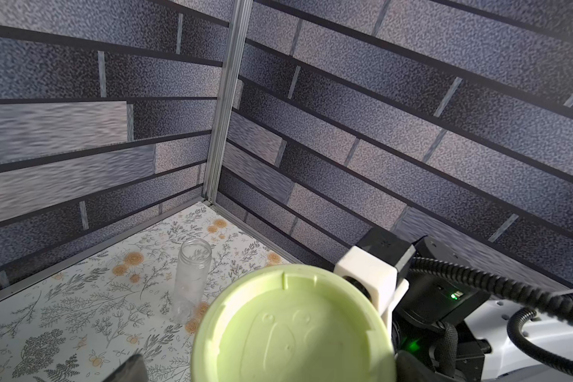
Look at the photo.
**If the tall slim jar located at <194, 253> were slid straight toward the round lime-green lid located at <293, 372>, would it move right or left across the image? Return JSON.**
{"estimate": "right"}

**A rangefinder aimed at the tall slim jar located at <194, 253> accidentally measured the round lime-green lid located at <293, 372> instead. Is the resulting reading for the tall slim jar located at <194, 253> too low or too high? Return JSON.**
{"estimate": "too low"}

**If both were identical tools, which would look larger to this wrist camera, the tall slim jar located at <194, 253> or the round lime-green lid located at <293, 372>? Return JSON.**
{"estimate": "the round lime-green lid"}

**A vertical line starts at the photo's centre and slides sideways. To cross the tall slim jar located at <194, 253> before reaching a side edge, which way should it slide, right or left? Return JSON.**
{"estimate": "left"}

